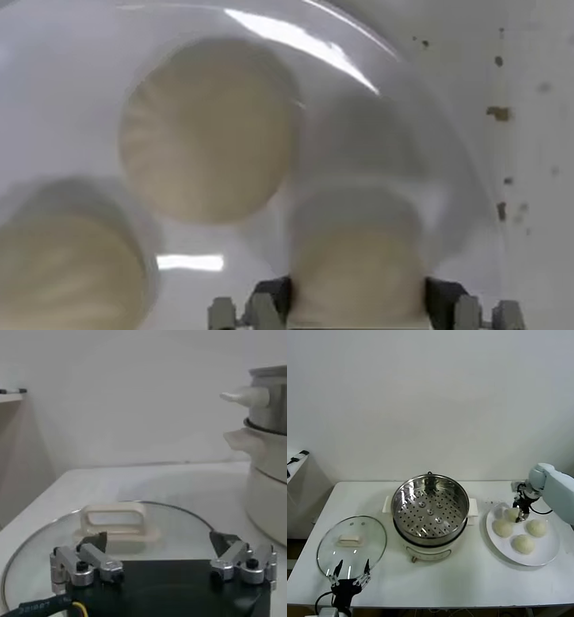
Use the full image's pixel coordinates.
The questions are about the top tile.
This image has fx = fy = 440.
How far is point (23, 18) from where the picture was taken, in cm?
21.2 centimeters

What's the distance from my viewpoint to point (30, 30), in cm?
21.4 centimeters

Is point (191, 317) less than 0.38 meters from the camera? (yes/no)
yes

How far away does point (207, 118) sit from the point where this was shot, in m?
0.209 meters

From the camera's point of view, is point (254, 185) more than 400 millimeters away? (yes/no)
no

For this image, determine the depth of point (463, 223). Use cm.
22.6 centimeters

